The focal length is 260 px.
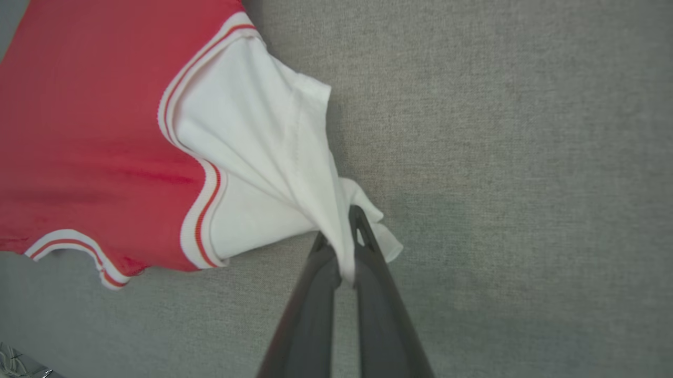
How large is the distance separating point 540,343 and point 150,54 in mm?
271

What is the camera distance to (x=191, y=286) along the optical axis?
0.543 feet

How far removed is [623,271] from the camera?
4.44 inches

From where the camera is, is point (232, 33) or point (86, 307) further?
point (86, 307)

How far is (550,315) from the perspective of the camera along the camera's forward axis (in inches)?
4.69

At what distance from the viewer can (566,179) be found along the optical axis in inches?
4.67

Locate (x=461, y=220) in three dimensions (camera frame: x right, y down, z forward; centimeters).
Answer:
(6.3, 1.6, 12.8)

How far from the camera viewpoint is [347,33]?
0.145 meters

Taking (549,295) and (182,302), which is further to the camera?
(182,302)

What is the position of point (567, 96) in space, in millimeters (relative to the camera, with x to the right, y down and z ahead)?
(111, -44, 119)

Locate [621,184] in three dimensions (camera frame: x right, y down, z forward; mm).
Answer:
(133, -2, 114)

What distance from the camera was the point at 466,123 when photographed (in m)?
0.129

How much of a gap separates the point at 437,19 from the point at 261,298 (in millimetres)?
185

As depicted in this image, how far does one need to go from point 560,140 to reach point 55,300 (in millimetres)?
373

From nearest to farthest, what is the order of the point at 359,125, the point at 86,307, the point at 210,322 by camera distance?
the point at 359,125, the point at 210,322, the point at 86,307

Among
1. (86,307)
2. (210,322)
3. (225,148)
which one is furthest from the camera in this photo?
(86,307)

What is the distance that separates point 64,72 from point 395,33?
0.247 metres

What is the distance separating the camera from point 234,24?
0.422 feet

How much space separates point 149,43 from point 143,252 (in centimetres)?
13.0

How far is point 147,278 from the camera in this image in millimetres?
175

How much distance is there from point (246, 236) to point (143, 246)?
0.221 ft

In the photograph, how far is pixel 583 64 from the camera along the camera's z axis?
0.387 feet

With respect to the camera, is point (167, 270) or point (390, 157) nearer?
point (390, 157)
